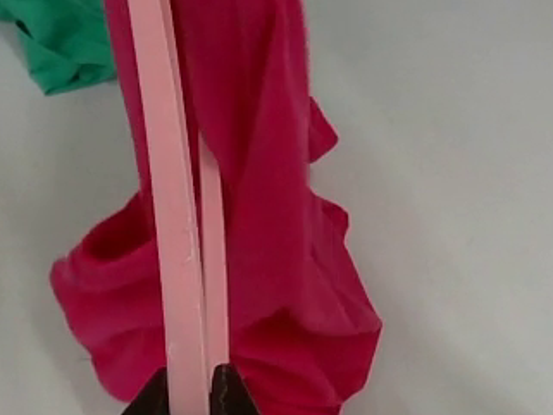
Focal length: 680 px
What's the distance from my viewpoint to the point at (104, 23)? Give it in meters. 0.539
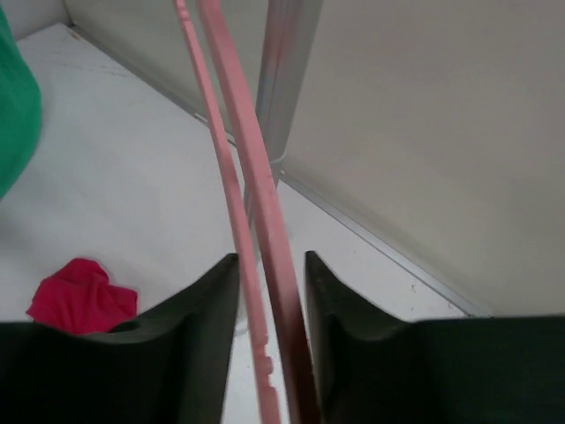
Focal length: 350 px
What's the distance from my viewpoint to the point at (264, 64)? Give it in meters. 0.148
